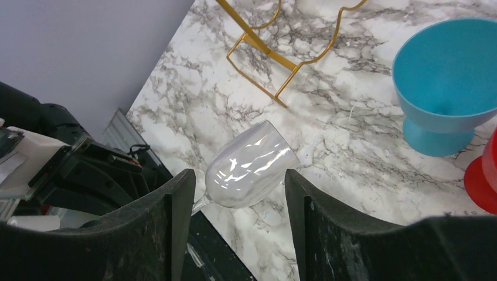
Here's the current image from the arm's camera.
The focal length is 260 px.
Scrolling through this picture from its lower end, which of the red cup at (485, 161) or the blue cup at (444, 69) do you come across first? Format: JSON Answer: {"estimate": "the red cup"}
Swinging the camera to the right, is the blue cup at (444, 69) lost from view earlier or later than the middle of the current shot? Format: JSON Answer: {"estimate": "later"}
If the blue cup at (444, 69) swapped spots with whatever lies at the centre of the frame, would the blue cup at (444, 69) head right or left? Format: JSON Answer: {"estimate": "left"}
